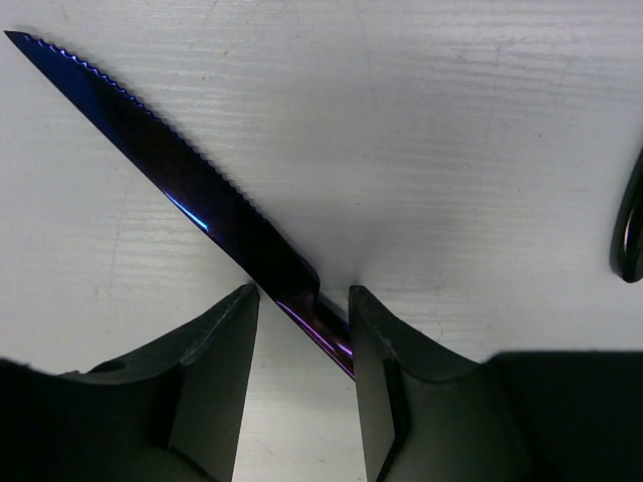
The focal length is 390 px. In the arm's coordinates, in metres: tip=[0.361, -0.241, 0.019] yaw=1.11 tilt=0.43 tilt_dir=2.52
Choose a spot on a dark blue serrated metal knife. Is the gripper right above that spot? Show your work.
Dark blue serrated metal knife: at (191, 181)
Going straight down, the gripper lands at: (303, 292)
Offset right in the picture ≈ -0.035 m
Offset up in the picture ≈ 0.044 m
Picture right, in the arm's axes = (cos(yaw), sin(yaw)) = (cos(1.11), sin(1.11)) = (0.445, 0.896)
Picture up, in the arm's axes = (-sin(yaw), cos(yaw)) = (-0.896, 0.445)
Move = offset right · picture right + offset up · picture up = -0.035 · (0.445, 0.896) + 0.044 · (-0.896, 0.445) = (-0.055, -0.012) m
New position = tip + move = (0.361, -0.241) + (-0.055, -0.012) = (0.306, -0.253) m
Distance to move = √((-0.055)² + (-0.012)²) = 0.056 m
Lined up (within 0.02 m)? 0.056 ≥ 0.02, so no
